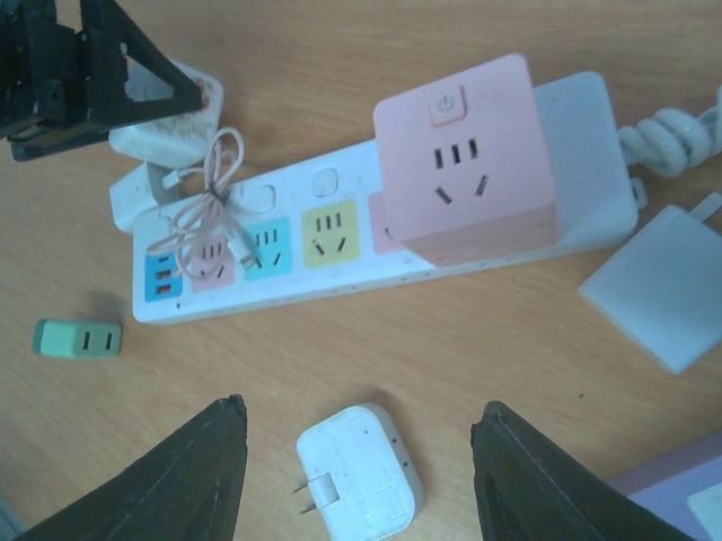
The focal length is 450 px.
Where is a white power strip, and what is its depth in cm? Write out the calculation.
Pixel: (319, 237)
Endpoints: (356, 145), (391, 284)
Span in the image = sqrt((391 - 356)^2 + (284 - 145)^2) = 143 px
Physical span ≈ 7.9 cm
Distance from the camera = focal length * physical span / span in the image = 450 * 7.9 / 143 = 24.9 cm
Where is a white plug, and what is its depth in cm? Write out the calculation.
Pixel: (139, 192)
Endpoints: (113, 214), (162, 180)
Span in the image = sqrt((162 - 113)^2 + (214 - 180)^2) = 60 px
Physical span ≈ 4.5 cm
Distance from the camera = focal length * physical span / span in the image = 450 * 4.5 / 60 = 33.8 cm
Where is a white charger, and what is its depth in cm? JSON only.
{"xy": [364, 484], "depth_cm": 22.6}
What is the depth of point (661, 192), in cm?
20.5
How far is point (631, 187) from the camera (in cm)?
18.8
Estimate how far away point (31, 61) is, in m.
0.199
